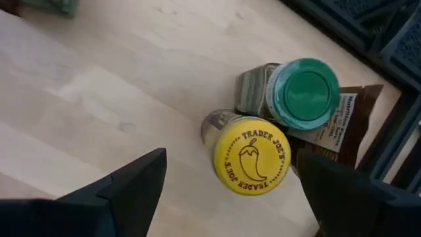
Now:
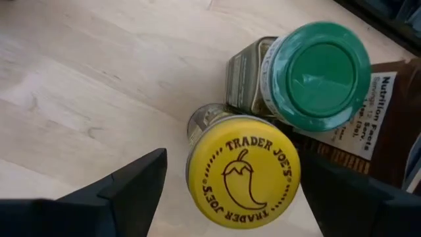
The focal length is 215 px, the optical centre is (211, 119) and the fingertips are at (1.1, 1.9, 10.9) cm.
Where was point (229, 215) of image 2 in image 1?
[241, 184]
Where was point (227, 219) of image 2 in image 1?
[239, 186]
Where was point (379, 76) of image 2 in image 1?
[346, 95]
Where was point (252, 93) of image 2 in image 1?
[259, 101]
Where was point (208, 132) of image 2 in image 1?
[229, 125]
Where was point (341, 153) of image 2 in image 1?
[321, 148]
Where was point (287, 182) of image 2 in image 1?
[281, 163]
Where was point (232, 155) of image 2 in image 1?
[246, 142]
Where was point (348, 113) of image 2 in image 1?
[324, 118]
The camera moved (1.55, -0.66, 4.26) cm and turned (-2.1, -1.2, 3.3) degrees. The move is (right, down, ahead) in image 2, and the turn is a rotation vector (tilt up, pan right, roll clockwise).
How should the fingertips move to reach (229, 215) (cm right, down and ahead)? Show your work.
Match in image 1: (241, 184)
Lens distortion: small
Without the rotation = (241, 184) rotated by (2.1, 1.2, -3.3) degrees = (249, 174)
Disparity in y = 174 - 215 = -41 px
Pixels from centre = 174 - 119 = 55 px
Depth = (focal length × move down - pixels from centre × move ahead) / disparity = (215 × (-0.66) - 55 × 4.26) / (-41) = (-141.9 - 234.3) / (-41) = -376.2 / (-41) = 9.2 cm
Right of the camera = (x - centre x) × depth / focal length = (229 - 211) × 9.2 / 215 = 0.8 cm
Down from the camera = (y - centre y) × depth / focal length = (215 - 119) × 9.2 / 215 = 4.1 cm
From the fingertips = (right, down, depth) - fingertips = (0.8, 4.1, 9.2) - (1.1, 1.9, 10.9) = (-0.3, 2.2, -1.7) cm
Between the fingers? maybe
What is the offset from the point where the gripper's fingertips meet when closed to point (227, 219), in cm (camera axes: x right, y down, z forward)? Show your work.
Match in image 1: (239, 186)
Lens distortion: small
Without the rotation = (239, 186) rotated by (2.1, 1.2, -3.3) degrees = (247, 176)
Disparity in y = 176 - 219 = -43 px
Pixels from centre = 176 - 119 = 57 px
Depth = (focal length × move down - pixels from centre × move ahead) / disparity = (215 × (-0.66) - 57 × 4.26) / (-43) = (-141.9 - 242.82) / (-43) = -384.72 / (-43) = 8.9 cm
Right of the camera = (x - centre x) × depth / focal length = (227 - 211) × 8.9 / 215 = 0.7 cm
Down from the camera = (y - centre y) × depth / focal length = (219 - 119) × 8.9 / 215 = 4.1 cm
From the fingertips = (right, down, depth) - fingertips = (0.7, 4.1, 8.9) - (1.1, 1.9, 10.9) = (-0.4, 2.2, -2.0) cm
Between the fingers? maybe
